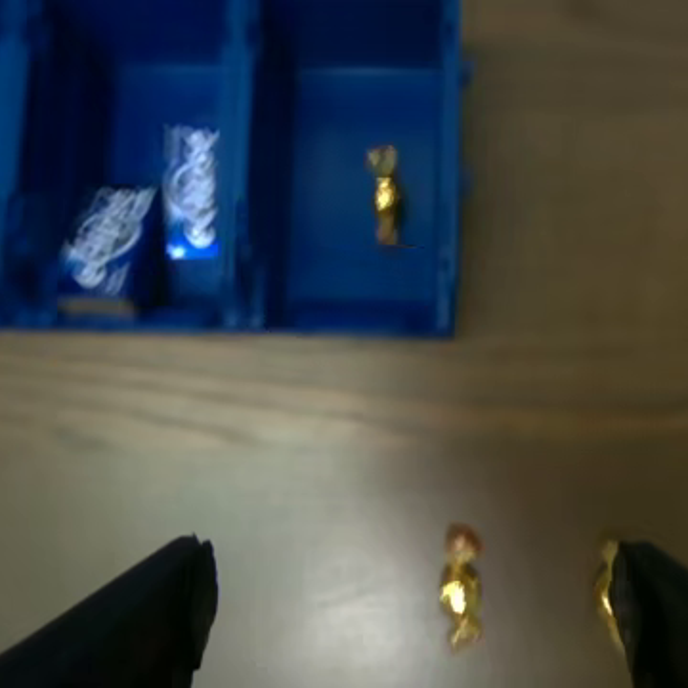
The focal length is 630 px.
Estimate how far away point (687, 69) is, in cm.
36.5
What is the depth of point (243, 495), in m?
0.329
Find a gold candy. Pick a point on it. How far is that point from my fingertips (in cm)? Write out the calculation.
Where the fingertips would meet: pixel (422, 542), depth ~ 9.9 cm
Gold candy: pixel (459, 580), depth ~ 32.5 cm
Ahead = object depth - fingertip depth = 32.5 - 9.9 = 22.6 cm
Right of the fingertips ~ 2.0 cm
Down from the fingertips ~ 8.9 cm
Distance = sqrt(ahead**2 + right**2 + down**2) = sqrt(22.6**2 + 2.0**2 + 8.9**2) = 24.4 cm
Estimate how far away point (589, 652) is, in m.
0.324
